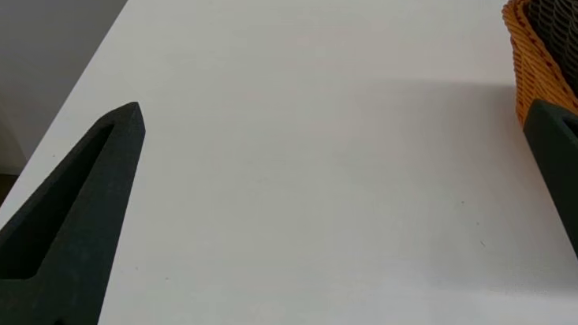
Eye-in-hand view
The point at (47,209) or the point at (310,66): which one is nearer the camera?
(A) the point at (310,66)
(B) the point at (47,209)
B
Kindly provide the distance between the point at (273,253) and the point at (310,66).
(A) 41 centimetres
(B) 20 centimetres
B
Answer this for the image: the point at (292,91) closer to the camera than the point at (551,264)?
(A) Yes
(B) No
B
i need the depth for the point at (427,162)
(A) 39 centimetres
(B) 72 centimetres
A
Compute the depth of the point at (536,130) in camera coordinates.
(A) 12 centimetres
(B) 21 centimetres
A
